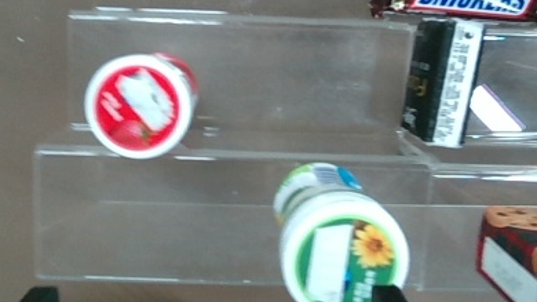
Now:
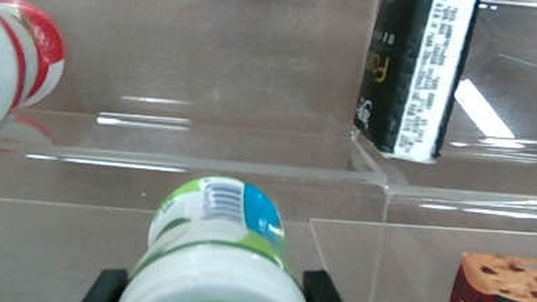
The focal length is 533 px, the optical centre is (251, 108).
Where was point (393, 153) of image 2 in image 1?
[433, 142]
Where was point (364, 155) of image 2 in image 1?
[410, 146]
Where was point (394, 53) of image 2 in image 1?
[429, 76]
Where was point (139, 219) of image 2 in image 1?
[267, 196]
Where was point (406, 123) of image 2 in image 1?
[440, 121]
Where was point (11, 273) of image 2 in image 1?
[187, 236]
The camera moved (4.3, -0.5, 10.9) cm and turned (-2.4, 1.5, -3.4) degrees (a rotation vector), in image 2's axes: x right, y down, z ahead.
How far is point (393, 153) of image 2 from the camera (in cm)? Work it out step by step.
In image 1: (433, 142)
Lens distortion: small
Without the rotation = (433, 142) rotated by (2.4, -1.5, 3.4) degrees = (416, 130)
Parallax in x = 416 - 393 = 23 px
Pixels from centre = 416 - 251 = 165 px
Depth = (focal length * move right - pixels from centre * move ahead) / parallax = (533 * 4.3 - 165 * 10.9) / 23 = (2291.9 - 1798.5) / 23 = 493.4 / 23 = 21.5 cm
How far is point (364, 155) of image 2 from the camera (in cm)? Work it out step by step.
In image 1: (410, 146)
Lens distortion: small
Without the rotation = (410, 146) rotated by (2.4, -1.5, 3.4) degrees = (393, 132)
Parallax in x = 393 - 364 = 29 px
Pixels from centre = 393 - 251 = 142 px
Depth = (focal length * move right - pixels from centre * move ahead) / parallax = (533 * 4.3 - 142 * 10.9) / 29 = (2291.9 - 1547.8) / 29 = 744.1 / 29 = 25.7 cm
